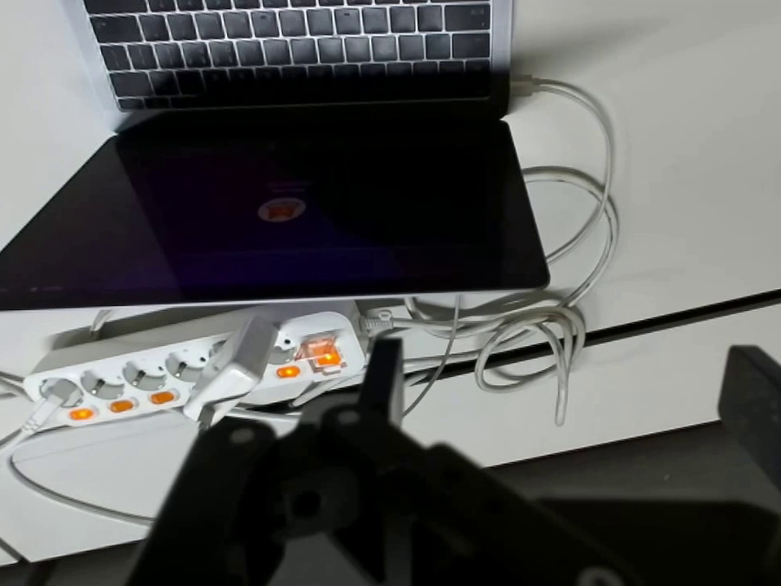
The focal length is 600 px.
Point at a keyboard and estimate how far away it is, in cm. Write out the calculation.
Location: (189, 50)
Edge pixels: (102, 55), (491, 55)
Apparent span = 491 − 102 = 389 px
Real span ≈ 27.6 cm
Depth = focal length × real span / apparent span = 600 × 27.6 / 389 = 42.6 cm
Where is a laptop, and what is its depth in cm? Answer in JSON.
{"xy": [305, 176], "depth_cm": 39.6}
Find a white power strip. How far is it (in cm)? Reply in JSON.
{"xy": [131, 371], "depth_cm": 55.3}
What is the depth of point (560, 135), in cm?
47.6
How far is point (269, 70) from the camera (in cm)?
43.0
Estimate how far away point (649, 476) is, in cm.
69.4
